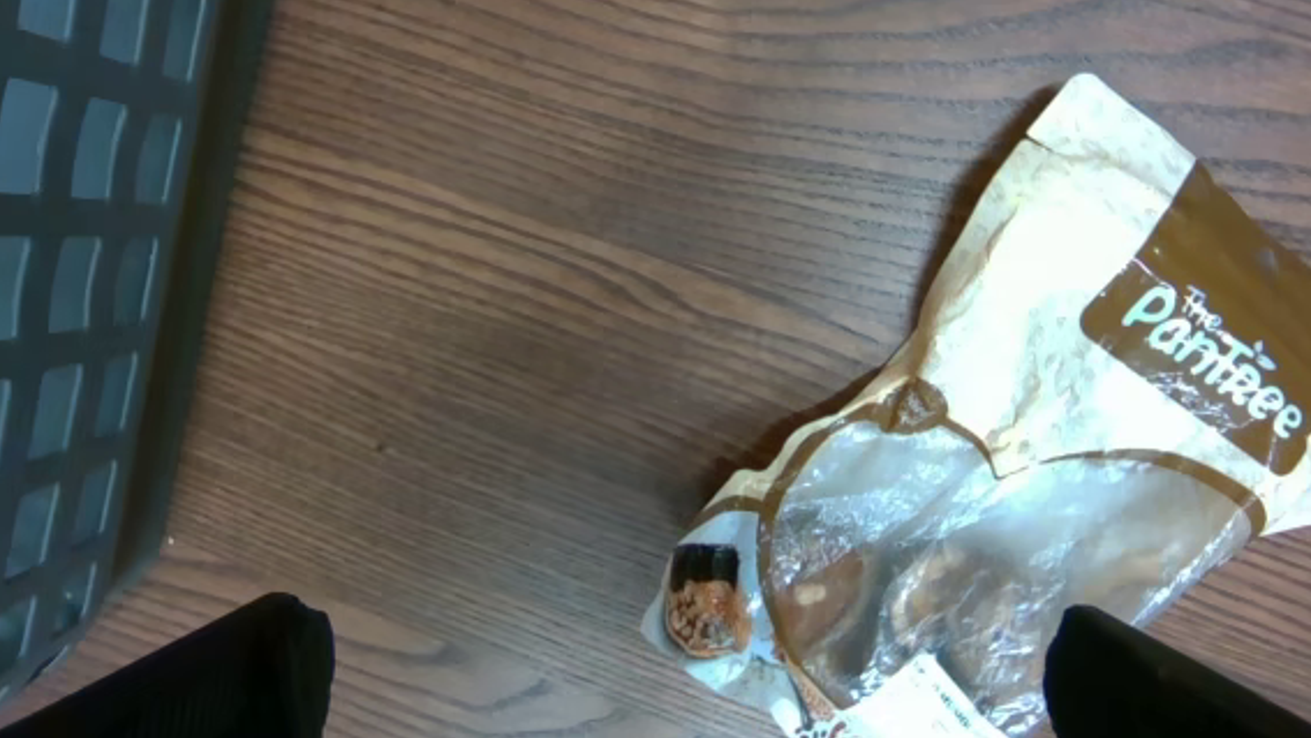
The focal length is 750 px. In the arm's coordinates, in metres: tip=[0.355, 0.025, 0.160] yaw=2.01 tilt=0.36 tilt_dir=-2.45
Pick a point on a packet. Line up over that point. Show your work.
Packet: pixel (1136, 406)
Going straight down, the gripper lands at: (723, 417)
Error right in the image ≈ 0.118 m
Error up in the image ≈ 0.012 m
Image right, in the arm's axes = (cos(yaw), sin(yaw)) = (cos(2.01), sin(2.01)) = (-0.425, 0.905)
Image up, in the arm's axes = (-sin(yaw), cos(yaw)) = (-0.905, -0.425)
Move = error right × image right + error up × image up = 0.118 × (-0.425, 0.905) + 0.012 × (-0.905, -0.425) = (-0.061, 0.102) m
New position = tip + move = (0.355, 0.025) + (-0.061, 0.102) = (0.294, 0.127) m
Length of the move = √((-0.061)² + 0.102²) = 0.119 m
Lined up already (within 0.02 m)? 0.119 ≥ 0.02, so no
